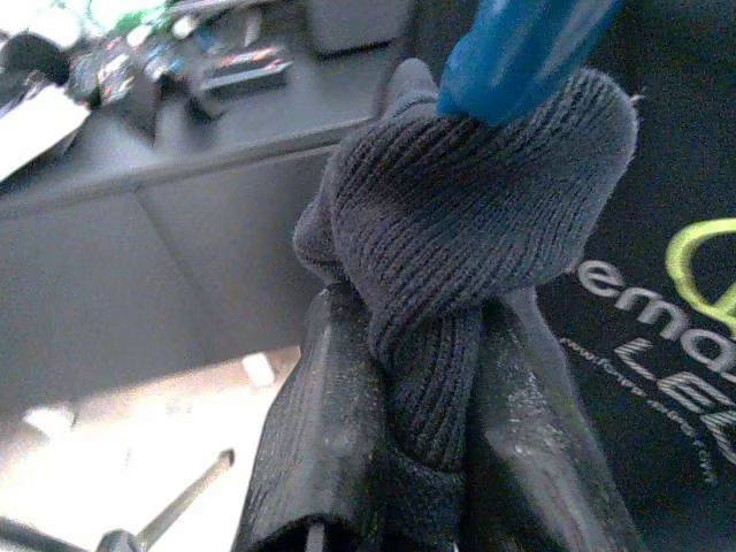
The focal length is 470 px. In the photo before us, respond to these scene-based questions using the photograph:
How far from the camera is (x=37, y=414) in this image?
30.77 inches

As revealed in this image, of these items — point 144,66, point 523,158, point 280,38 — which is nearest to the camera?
point 523,158

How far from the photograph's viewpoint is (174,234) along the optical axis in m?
0.484

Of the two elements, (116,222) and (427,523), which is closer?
(427,523)

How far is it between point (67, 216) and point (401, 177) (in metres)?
0.485

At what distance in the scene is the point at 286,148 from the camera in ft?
1.457

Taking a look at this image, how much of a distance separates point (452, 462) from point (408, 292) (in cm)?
2.3

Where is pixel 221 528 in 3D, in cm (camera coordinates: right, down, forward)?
(-24.5, 40.8, 74.5)

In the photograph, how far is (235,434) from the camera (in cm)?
83.1

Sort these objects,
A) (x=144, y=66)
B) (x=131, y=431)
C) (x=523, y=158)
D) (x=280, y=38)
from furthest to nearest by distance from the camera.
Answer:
(x=131, y=431) > (x=280, y=38) > (x=144, y=66) > (x=523, y=158)

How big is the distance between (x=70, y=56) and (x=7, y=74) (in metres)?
0.068

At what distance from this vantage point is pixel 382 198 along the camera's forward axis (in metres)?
0.062

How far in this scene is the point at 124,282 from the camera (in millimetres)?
519

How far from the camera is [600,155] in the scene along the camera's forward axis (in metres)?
0.063

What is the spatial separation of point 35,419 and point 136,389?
164 mm

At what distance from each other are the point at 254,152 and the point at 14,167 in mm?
222

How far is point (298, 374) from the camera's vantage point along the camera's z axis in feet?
0.212

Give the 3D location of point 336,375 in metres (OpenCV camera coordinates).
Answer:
(-0.005, 0.013, 0.060)

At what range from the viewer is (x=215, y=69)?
0.515 metres

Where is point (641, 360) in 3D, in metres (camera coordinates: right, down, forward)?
(0.177, 0.056, 0.306)

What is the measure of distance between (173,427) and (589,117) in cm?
93.3

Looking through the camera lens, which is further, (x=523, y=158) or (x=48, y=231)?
(x=48, y=231)

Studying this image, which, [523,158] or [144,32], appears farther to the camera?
[144,32]
